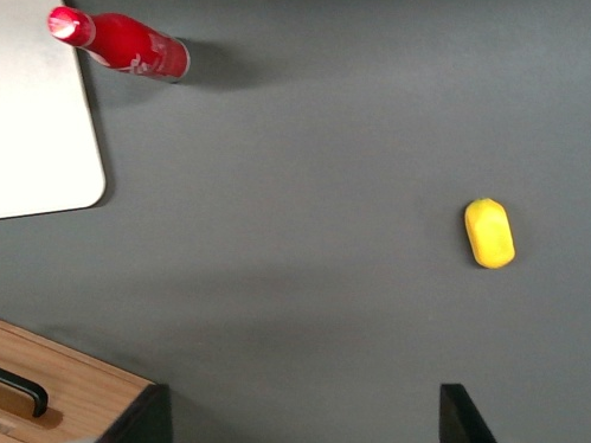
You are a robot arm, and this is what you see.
Q: Guess how far the bottle at [121, 44] is from the lens.
A: 43.4 cm
Q: Am I right that the tray at [17, 106] is closer to the camera than the lemon at [488, 231], or not? Reply YES or NO.
A: NO
Q: Measure how far the lemon at [488, 231] and the tray at [17, 106] are from each other.
A: 59.3 cm
Q: Camera-to-surface at [339, 295] range?
A: 57.8 cm
Q: Looking at this photo, what's the depth of the surface at [323, 46]?
A: 52.7 cm
Q: What's the 3D distance the bottle at [121, 44] to the surface at [134, 175]?
A: 19.5 cm
Q: How far off is the surface at [458, 275] from whoever took this picture?
A: 54.9 cm
Q: What is the distance between the surface at [323, 46] and the surface at [379, 327], measured point to point?
A: 34.9 cm
